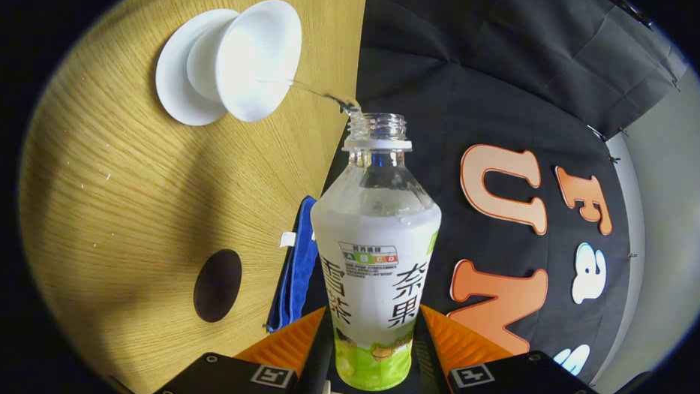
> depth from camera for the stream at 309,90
roughly 357 mm
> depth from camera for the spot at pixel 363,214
roughly 85 mm
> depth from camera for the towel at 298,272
roughly 480 mm
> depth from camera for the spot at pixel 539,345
roughly 370 mm
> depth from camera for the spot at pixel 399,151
roughly 95 mm
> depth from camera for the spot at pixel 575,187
roughly 566 mm
